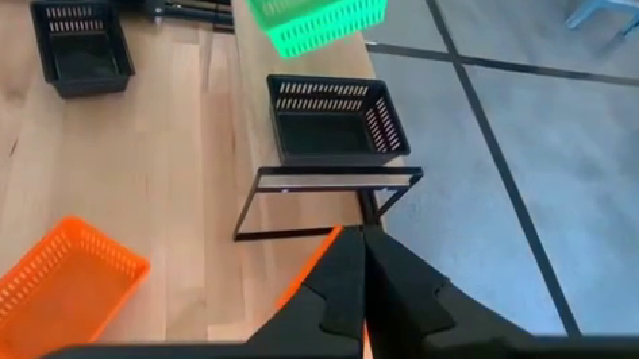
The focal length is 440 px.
* **depth at the point at (588, 290):** 1.82 m
* **the point at (542, 250) depth value:** 1.85 m
* **the point at (187, 196) to the point at (53, 259) depth separation:** 0.12 m
* **the point at (630, 61) minus the point at (465, 132) depth:** 0.88 m
* **measured distance the point at (612, 41) to the point at (53, 259):** 3.63 m
